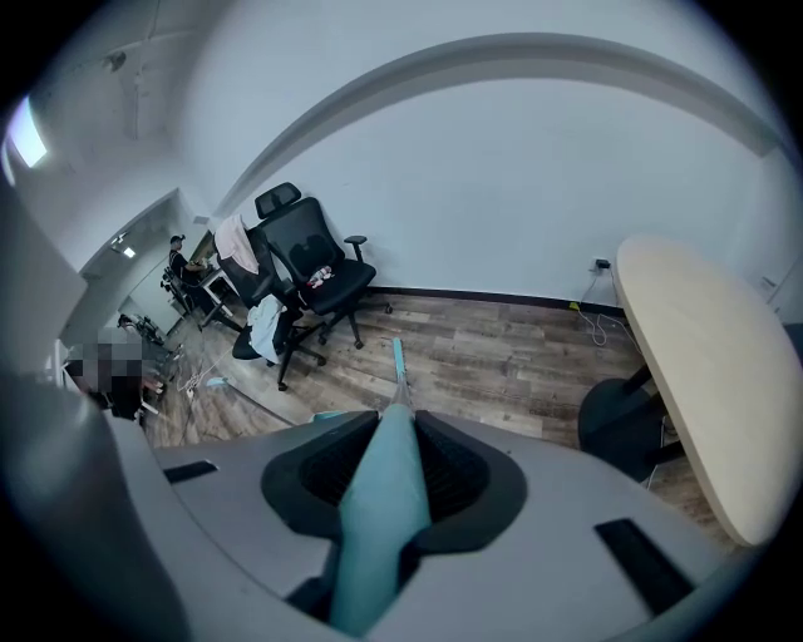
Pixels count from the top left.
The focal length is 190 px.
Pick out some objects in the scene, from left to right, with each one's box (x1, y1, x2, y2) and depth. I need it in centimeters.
- black office chair: [218, 228, 326, 391], 123.5 cm
- light blue cloth: [247, 295, 286, 362], 110.8 cm
- black office chair: [258, 197, 393, 350], 125.8 cm

